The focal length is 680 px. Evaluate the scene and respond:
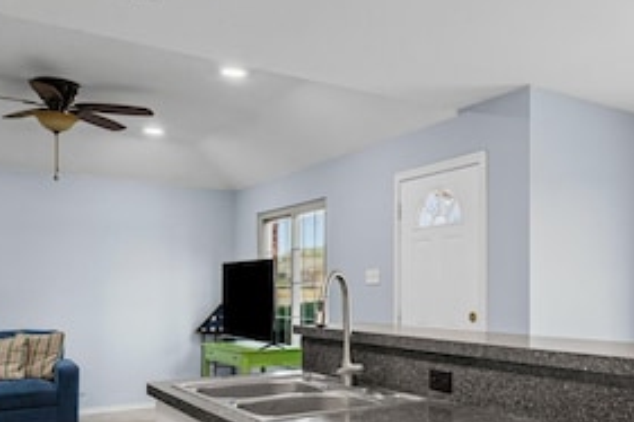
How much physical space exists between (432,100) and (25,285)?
4.73 meters

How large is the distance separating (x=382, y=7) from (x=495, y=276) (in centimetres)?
190

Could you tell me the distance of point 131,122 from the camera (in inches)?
256

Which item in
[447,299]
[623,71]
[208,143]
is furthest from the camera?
[208,143]

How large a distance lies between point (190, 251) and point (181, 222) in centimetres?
34

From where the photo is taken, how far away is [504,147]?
4.26 meters

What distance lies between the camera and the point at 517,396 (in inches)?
69.6

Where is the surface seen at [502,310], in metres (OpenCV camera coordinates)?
(1.17, 0.63, 4.11)

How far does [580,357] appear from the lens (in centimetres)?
156

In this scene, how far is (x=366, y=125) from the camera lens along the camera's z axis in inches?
216

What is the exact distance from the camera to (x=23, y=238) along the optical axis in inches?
291

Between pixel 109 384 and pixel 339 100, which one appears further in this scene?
pixel 109 384

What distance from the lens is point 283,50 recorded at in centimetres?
378

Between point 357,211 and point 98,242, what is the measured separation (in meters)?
3.10

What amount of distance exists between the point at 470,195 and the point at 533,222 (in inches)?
25.5

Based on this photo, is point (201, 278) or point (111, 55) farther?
point (201, 278)

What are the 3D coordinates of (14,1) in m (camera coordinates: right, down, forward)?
(-1.23, -0.88, 3.37)

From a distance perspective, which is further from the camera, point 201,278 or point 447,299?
point 201,278

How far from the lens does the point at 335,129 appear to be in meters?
5.79

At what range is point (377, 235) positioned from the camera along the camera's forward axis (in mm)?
5612

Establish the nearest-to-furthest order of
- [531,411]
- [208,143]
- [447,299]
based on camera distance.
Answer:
[531,411], [447,299], [208,143]

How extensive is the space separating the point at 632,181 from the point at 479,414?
126 inches

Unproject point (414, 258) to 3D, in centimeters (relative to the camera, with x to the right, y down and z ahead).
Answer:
(75, 36, 507)
